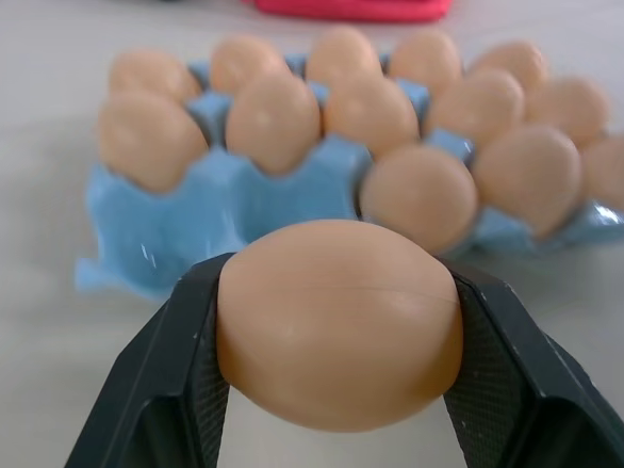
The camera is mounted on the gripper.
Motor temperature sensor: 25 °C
Not the pixel distance, the real one: how far is the point at (339, 323) from the spot at (271, 176)? Write numbers in words.
Answer: Eleven centimetres
Guess how far the point at (339, 323) is from the lens. Write numbers in words.
Answer: Seven centimetres
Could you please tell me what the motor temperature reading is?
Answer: 25 °C
I want to know how far the spot at (199, 307) is from the spot at (214, 357). Write numbers in words.
Answer: One centimetre
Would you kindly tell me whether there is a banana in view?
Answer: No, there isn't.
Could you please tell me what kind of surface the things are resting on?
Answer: A plain, light-coloured surface
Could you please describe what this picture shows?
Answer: A gripper with two dark fingers is holding a brown egg in front of a blue egg tray partly filled with more brown eggs, with a red object at the far edge.
the depth at the spot at (271, 176)? Write numbers in words.
Answer: Seventeen centimetres
